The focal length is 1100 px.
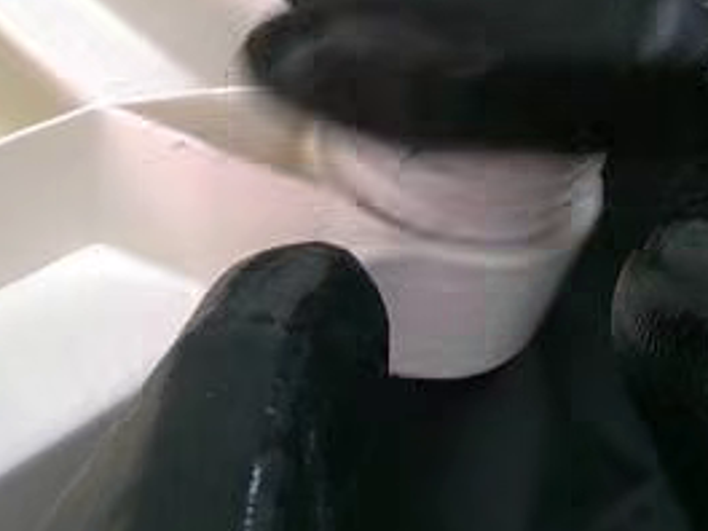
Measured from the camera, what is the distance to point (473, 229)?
0.182m

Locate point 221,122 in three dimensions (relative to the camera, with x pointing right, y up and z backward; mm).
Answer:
(-23, 25, -190)

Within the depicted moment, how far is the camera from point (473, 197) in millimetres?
175

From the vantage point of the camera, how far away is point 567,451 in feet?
0.739

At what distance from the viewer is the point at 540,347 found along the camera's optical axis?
24.1cm

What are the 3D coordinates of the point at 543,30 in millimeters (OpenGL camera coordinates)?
(25, 31, -140)

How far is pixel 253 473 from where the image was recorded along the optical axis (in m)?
0.065

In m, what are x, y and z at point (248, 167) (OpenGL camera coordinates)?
(-0.017, 0.016, -0.178)

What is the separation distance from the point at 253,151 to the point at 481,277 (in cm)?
4.6

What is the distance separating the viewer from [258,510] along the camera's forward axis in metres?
0.063

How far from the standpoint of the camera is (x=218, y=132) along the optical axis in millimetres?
190

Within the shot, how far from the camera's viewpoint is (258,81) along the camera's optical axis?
16.5cm

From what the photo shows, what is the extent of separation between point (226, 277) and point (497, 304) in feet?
0.375

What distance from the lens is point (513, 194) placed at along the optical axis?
6.90 inches
